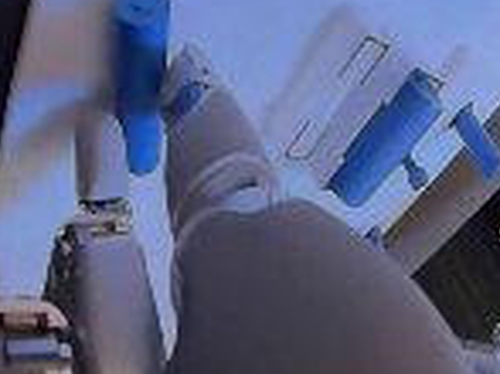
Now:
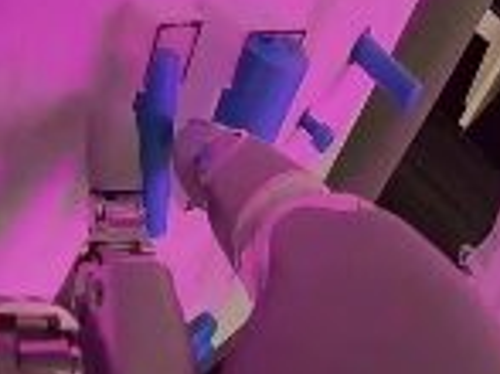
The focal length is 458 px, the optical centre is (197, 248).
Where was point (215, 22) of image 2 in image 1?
[395, 49]
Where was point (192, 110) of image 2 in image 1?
[357, 109]
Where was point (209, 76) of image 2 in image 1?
[377, 88]
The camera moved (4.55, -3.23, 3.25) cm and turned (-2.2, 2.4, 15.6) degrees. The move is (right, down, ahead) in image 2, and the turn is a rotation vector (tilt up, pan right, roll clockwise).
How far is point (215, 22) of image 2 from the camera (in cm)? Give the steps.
Match in image 1: (395, 49)
Lens distortion: too large to triangulate
Depth ≈ 13.3 cm
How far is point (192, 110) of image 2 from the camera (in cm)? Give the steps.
Match in image 1: (357, 109)
Lens distortion: too large to triangulate
Depth ≈ 15.1 cm
